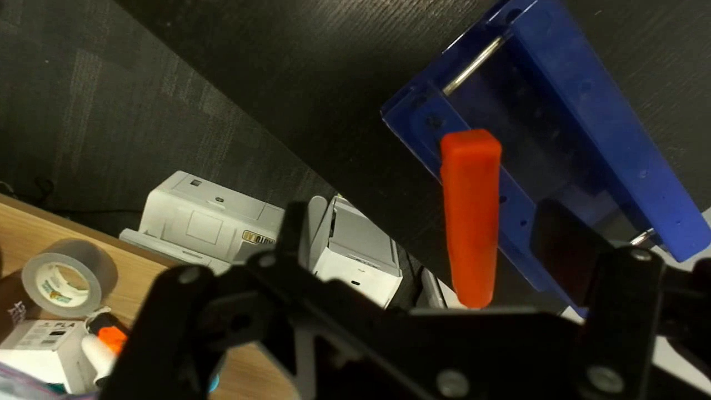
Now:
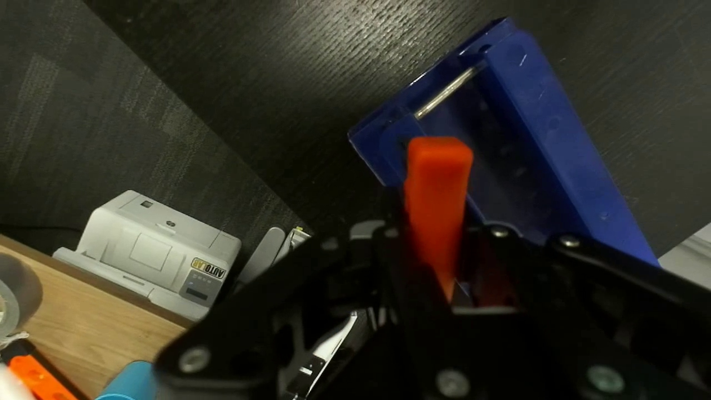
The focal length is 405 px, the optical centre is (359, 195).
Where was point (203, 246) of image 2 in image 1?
[252, 219]
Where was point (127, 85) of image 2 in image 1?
[165, 70]
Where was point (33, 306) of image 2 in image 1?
[111, 284]
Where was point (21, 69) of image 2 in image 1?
[68, 64]
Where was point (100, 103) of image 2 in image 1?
[143, 90]
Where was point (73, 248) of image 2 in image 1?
[136, 228]
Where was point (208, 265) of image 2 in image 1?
[257, 236]
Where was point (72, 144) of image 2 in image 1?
[122, 132]
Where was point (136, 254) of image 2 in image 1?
[192, 230]
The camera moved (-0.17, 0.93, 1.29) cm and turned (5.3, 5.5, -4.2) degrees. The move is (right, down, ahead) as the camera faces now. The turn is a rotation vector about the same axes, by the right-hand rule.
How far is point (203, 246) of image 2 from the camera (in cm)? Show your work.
Match in image 1: (252, 219)
Lens distortion: small
Without the rotation = (252, 219) rotated by (-5.3, -5.5, 4.2) degrees = (205, 249)
Parallax in y = 249 - 246 = 3 px, too small to triangulate
Estimated depth: about 121.8 cm
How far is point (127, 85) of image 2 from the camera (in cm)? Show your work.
Match in image 1: (165, 70)
Lens distortion: small
Without the rotation = (165, 70) rotated by (-5.3, -5.5, 4.2) degrees = (129, 89)
Parallax in y = 89 - 85 = 4 px, too small to triangulate
Estimated depth: about 119.4 cm
